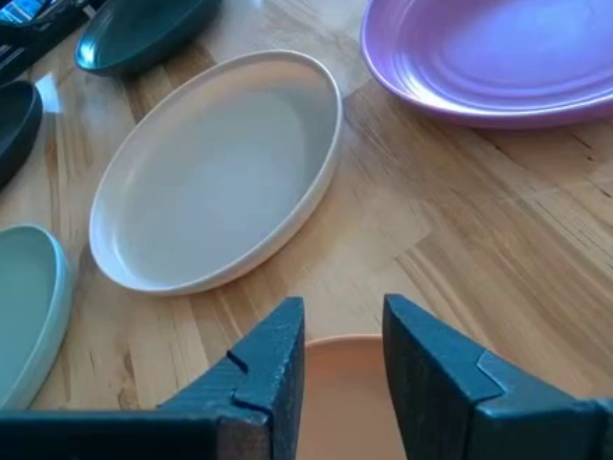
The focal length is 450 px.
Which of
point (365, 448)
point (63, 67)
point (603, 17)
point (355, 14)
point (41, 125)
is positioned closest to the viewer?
point (365, 448)

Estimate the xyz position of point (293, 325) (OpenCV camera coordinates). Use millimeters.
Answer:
(-2, 18, 86)

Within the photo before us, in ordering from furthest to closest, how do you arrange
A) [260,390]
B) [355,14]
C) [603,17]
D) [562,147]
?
1. [355,14]
2. [603,17]
3. [562,147]
4. [260,390]

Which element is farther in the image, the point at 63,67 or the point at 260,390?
the point at 63,67

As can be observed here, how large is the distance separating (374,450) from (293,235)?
0.364 ft

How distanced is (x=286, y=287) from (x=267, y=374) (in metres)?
0.164

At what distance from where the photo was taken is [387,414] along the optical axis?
174mm

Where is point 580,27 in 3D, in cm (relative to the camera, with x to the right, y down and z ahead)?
(13.8, -10.2, 22.9)

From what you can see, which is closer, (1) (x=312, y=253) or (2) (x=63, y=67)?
(1) (x=312, y=253)

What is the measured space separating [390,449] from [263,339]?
0.117 meters

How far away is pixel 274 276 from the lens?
0.238m

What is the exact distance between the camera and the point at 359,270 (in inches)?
8.53

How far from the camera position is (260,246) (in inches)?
8.88

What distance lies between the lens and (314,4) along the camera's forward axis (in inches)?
14.41

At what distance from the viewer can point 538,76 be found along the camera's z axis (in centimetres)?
22.4

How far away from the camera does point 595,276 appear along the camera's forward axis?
0.170 m

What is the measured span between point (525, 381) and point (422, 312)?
0.099 ft

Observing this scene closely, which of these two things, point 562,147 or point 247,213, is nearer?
point 562,147

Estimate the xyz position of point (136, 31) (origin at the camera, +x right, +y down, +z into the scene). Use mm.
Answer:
(-184, -214, 487)

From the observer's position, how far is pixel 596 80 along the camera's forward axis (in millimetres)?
207

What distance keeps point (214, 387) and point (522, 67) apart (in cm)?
23.3

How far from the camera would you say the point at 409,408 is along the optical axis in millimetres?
83

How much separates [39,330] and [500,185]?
29.2 cm
